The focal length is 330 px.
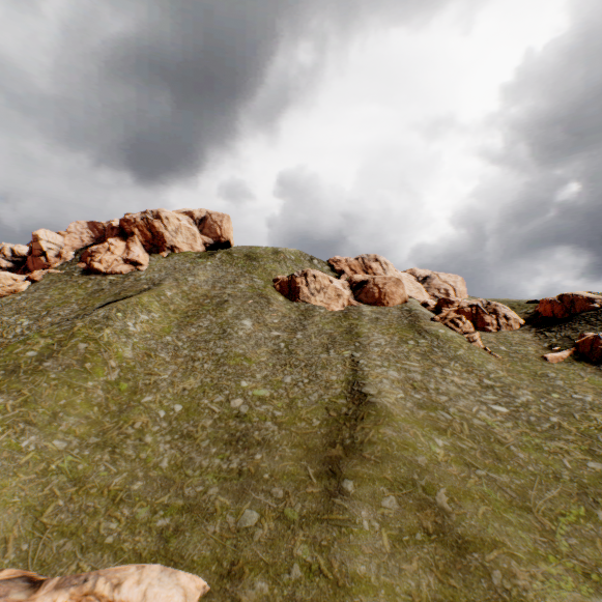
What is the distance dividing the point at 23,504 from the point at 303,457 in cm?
1829

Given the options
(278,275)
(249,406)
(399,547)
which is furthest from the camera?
(278,275)

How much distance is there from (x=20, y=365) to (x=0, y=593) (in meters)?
24.0

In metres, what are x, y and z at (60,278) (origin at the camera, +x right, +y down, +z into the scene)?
(-47.86, -4.43, 65.44)

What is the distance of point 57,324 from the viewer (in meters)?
40.3

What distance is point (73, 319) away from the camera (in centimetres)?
4200

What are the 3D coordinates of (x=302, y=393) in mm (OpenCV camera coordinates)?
(75, 9442, 33637)

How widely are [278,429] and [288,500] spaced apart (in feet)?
24.9

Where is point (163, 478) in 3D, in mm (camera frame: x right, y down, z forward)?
(-10171, 13089, 24140)

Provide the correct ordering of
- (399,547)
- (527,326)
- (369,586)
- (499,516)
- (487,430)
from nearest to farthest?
(369,586) → (399,547) → (499,516) → (487,430) → (527,326)

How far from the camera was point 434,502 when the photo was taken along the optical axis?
67.2ft

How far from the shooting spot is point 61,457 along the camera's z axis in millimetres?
24795

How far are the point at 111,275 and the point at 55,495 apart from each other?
5369 cm

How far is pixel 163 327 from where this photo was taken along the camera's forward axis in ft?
150

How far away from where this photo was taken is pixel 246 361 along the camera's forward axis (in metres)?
40.0

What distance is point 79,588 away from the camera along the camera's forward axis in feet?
48.7

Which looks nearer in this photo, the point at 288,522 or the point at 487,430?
the point at 288,522

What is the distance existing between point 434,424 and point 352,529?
12459 mm

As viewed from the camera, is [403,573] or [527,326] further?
[527,326]

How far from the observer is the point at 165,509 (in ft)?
70.9

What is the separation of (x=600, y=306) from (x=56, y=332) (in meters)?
72.2

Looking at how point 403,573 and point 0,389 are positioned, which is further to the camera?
point 0,389

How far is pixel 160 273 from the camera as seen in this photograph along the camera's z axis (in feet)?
219
